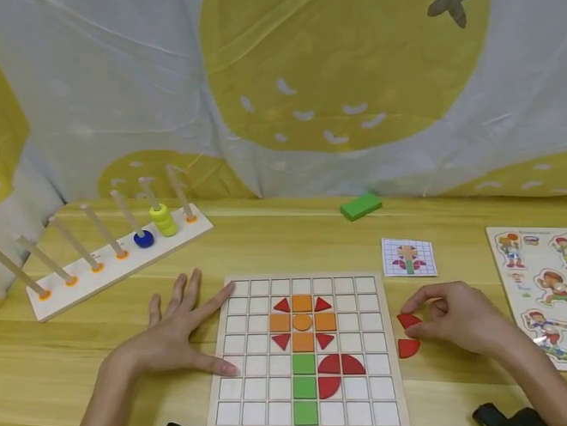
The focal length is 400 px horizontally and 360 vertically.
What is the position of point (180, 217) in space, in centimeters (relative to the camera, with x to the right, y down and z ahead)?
(-17.1, 0.8, 66.2)

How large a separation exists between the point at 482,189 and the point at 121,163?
1.853 feet

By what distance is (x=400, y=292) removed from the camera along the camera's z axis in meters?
0.561

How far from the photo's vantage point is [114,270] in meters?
0.613

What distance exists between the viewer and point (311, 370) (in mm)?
486

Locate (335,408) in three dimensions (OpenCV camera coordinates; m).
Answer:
(0.058, 0.243, 0.458)

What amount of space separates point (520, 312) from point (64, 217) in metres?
0.691

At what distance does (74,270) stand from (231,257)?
236 mm

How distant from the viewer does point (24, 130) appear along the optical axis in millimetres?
611

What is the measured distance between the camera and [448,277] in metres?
0.569

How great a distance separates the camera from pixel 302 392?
46.9 centimetres

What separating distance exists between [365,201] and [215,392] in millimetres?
371

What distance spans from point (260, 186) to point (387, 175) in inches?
8.00

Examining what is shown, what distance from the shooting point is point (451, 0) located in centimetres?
42.4

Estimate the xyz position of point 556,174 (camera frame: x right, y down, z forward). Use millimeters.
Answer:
(380, -59, 578)

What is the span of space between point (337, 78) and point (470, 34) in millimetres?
151

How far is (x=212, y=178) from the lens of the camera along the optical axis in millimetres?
660

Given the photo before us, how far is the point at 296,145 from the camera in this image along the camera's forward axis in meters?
0.597
